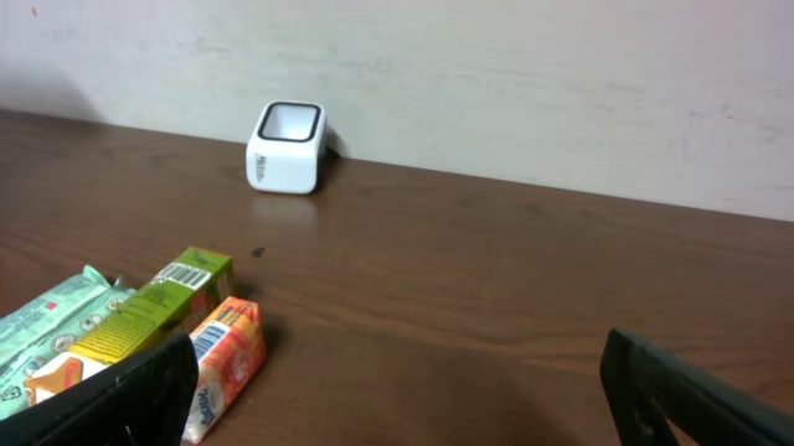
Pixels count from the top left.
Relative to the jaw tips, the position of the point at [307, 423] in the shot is lower.
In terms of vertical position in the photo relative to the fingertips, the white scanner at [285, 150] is further up.
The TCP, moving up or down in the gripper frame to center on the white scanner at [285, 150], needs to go 5.2 cm down.
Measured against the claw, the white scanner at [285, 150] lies left.
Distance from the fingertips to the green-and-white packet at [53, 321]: 28.1 cm.
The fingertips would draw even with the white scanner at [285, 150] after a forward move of 40.3 cm.
